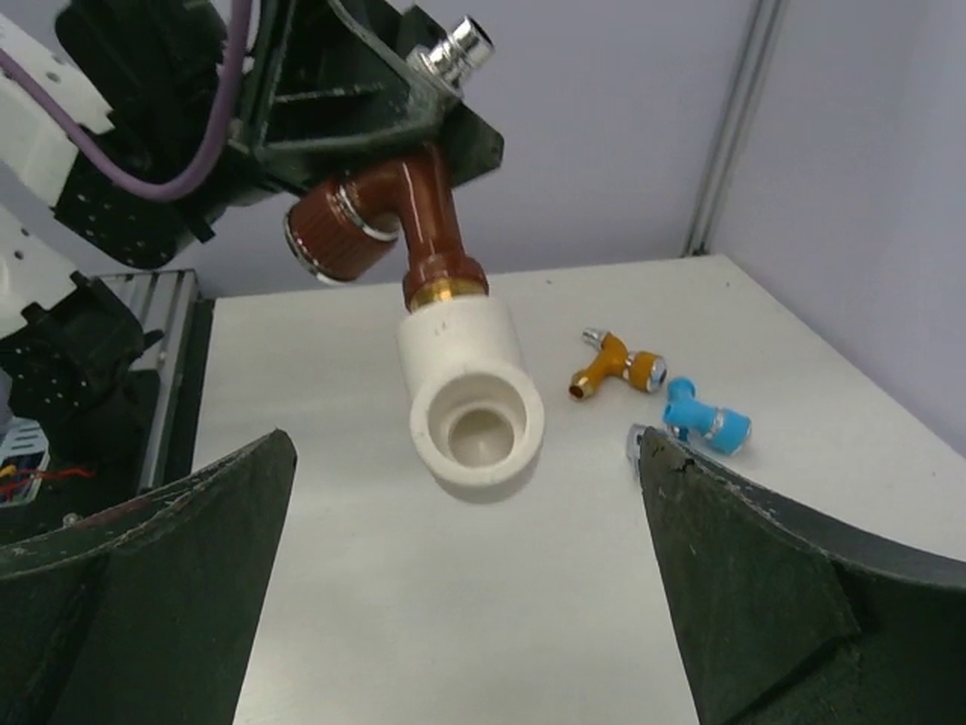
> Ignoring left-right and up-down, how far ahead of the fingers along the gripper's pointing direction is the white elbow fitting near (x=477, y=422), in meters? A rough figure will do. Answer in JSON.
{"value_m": 0.01}
